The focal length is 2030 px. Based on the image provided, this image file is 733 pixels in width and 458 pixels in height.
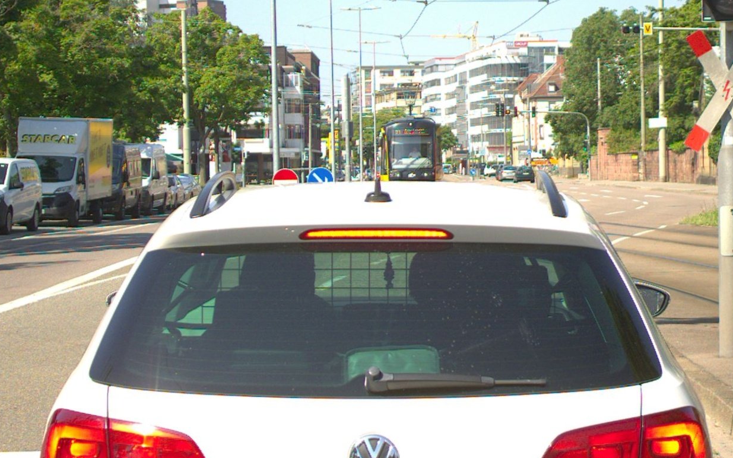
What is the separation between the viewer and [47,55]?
65.7 m

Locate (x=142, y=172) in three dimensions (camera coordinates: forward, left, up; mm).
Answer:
(66937, 7337, 1855)

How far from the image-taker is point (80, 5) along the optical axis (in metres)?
66.0

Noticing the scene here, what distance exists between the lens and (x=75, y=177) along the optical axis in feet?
191

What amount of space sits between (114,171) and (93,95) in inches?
551

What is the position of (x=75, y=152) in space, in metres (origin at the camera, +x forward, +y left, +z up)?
(58.99, 8.39, 2.21)

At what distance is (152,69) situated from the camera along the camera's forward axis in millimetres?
74671

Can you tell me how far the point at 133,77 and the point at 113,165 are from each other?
1457cm

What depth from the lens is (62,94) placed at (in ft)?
213

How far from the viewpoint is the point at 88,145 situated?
59.1m

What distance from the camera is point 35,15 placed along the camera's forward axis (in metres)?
56.6

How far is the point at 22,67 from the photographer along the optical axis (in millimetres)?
64462

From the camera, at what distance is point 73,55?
213 ft

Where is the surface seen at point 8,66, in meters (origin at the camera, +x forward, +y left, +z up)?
(55.70, 9.75, 4.41)
